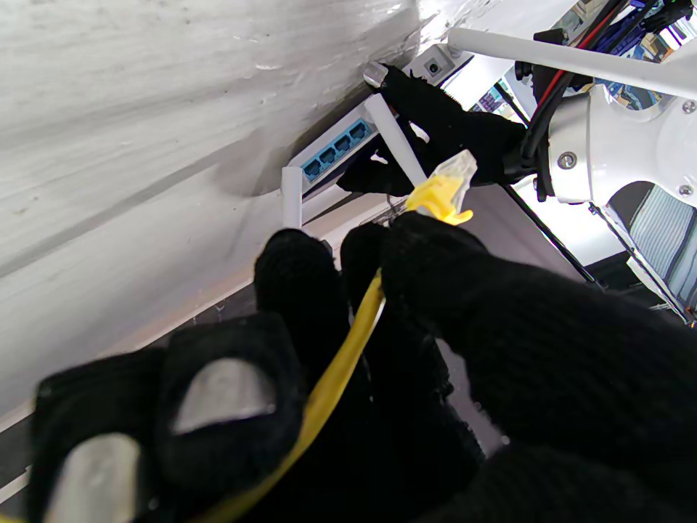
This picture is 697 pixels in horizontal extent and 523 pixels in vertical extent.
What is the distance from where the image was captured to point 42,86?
126mm

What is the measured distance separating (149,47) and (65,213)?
96 millimetres

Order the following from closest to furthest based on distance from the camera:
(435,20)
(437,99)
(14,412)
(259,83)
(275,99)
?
1. (259,83)
2. (275,99)
3. (437,99)
4. (435,20)
5. (14,412)

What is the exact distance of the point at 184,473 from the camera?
5.5 centimetres

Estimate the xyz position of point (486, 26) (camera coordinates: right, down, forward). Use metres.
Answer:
(0.144, -0.244, 0.406)

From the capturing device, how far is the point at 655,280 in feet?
4.889

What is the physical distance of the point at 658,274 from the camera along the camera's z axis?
150.7cm

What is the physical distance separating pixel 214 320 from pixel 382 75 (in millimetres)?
405

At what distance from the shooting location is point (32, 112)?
0.433 feet

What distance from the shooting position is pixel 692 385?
44 mm

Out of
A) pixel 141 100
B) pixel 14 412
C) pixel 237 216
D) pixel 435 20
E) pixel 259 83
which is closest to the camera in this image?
pixel 141 100

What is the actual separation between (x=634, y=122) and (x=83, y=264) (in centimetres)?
35.2

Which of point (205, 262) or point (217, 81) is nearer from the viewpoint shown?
point (217, 81)

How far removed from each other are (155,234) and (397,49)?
22.3 centimetres

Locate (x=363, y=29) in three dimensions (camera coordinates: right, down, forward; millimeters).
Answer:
(9, -138, 236)

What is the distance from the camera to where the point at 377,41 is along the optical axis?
26.4cm

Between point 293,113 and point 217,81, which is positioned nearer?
point 217,81

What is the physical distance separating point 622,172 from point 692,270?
1848mm

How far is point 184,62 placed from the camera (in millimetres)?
160

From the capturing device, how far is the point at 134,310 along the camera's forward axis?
16.05 inches

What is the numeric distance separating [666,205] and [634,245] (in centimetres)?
42.8

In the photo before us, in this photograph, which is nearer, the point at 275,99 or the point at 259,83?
the point at 259,83

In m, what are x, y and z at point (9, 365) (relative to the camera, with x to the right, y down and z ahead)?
(-0.253, 0.078, 0.302)
